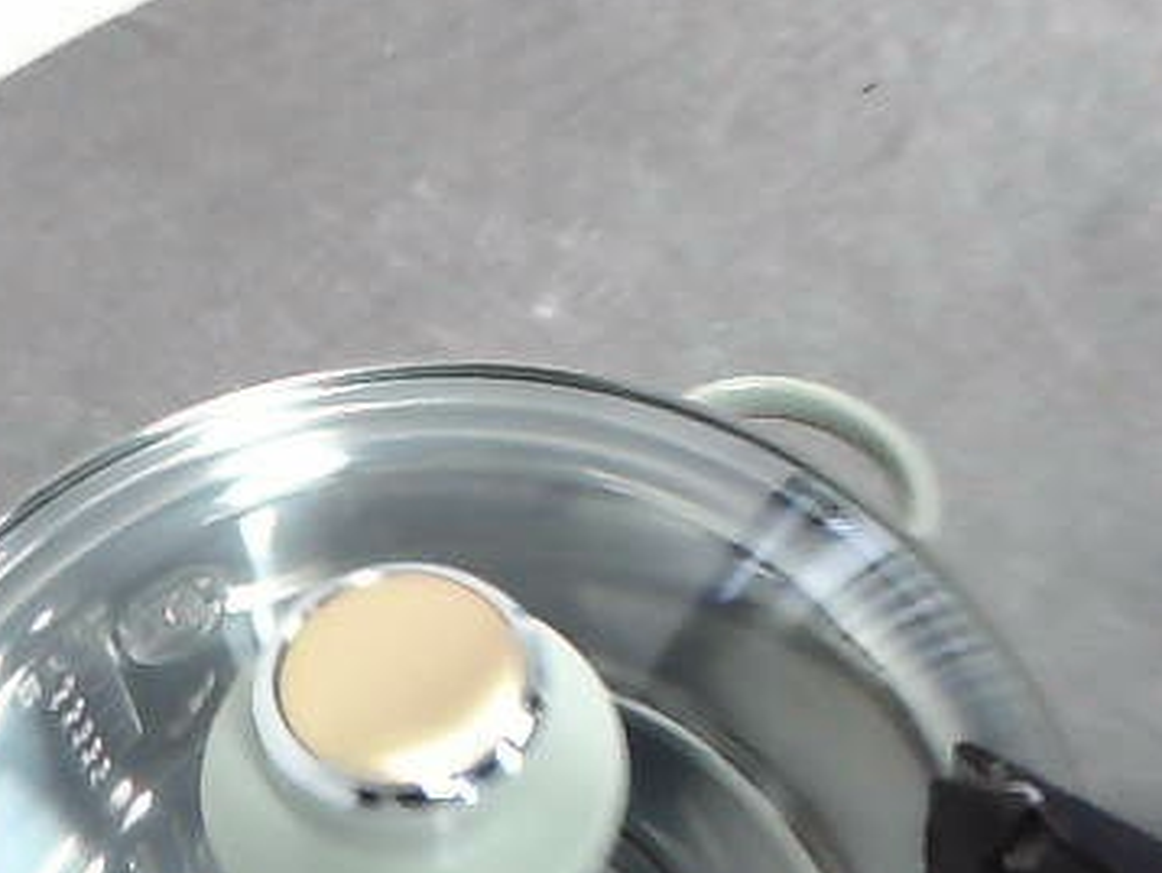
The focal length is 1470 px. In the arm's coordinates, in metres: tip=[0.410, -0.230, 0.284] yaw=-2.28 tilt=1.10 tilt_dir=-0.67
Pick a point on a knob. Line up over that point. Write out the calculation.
Knob: pixel (413, 754)
Where the gripper would land: below the image
Error right in the image ≈ -0.012 m
Error up in the image ≈ 0.052 m
Image right, in the arm's axes = (cos(yaw), sin(yaw)) = (cos(-2.28), sin(-2.28)) = (-0.651, -0.759)
Image up, in the arm's axes = (-sin(yaw), cos(yaw)) = (0.759, -0.651)
Move = error right * image right + error up * image up = -0.012 * (-0.651, -0.759) + 0.052 * (0.759, -0.651) = (0.047, -0.025) m
Target = tip + move = (0.410, -0.230) + (0.047, -0.025) = (0.457, -0.255) m
Distance to move = sqrt(0.047^2 + (-0.025)^2) = 0.053 m
Lined up before the move (within 0.02 m)? 0.053 >= 0.02, so no
